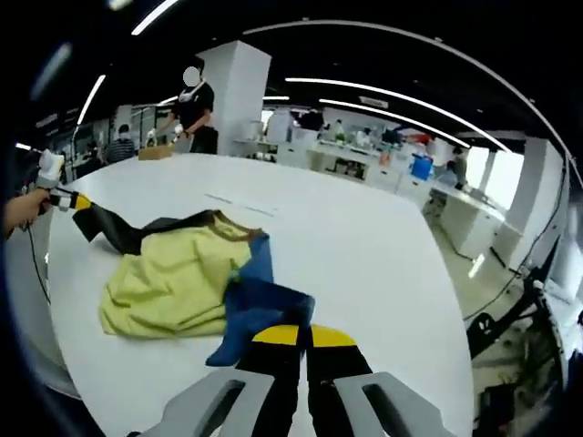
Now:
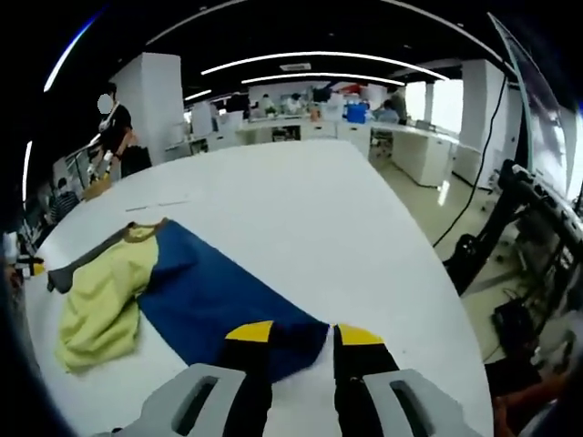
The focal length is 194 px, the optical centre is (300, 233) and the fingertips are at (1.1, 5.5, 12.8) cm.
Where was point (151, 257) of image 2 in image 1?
[245, 262]
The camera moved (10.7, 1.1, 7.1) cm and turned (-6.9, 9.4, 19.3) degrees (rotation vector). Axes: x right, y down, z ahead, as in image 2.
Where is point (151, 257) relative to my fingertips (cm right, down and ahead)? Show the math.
In image 1: (245, 262)
Lens distortion: too large to triangulate
Estimated depth ≈ 23.6 cm
Right of the camera ≈ -23.5 cm
Down from the camera ≈ 3.8 cm
From the fingertips = (right, down, depth) - fingertips = (-23.5, 3.8, 23.6) - (1.1, 5.5, 12.8) = (-24.6, -1.7, 10.8) cm
Between the fingers? no
